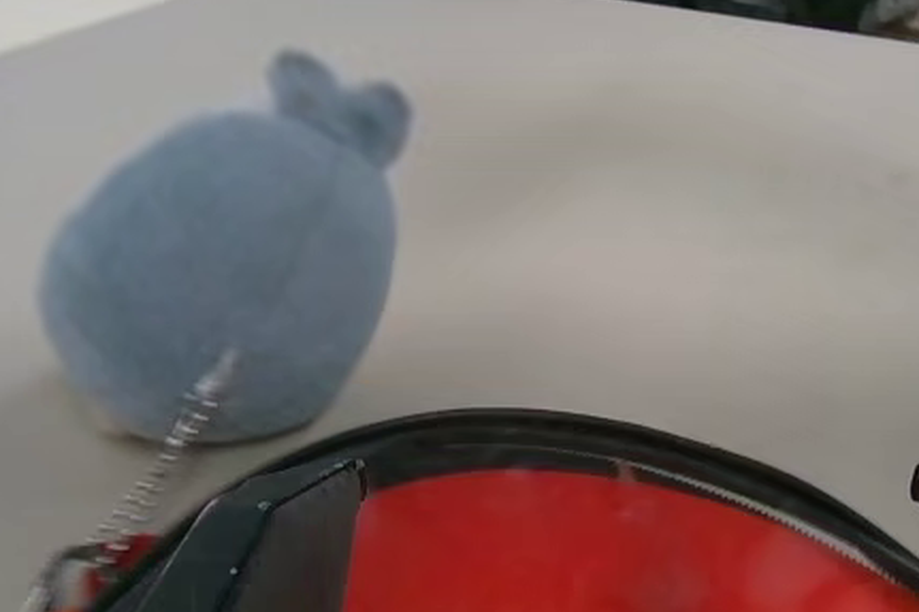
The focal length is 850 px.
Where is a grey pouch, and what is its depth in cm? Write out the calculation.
Pixel: (220, 306)
Edges: (156, 440), (299, 52)
Size in the image = √((299 − 156)² + (440 − 52)²) = 414 px
Actual size ≈ 10.2 cm
Distance = focal length × actual size / size in the image = 850 × 10.2 / 414 = 20.9 cm
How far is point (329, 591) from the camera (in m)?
0.09
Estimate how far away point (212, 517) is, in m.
0.08
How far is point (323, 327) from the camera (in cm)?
21.3
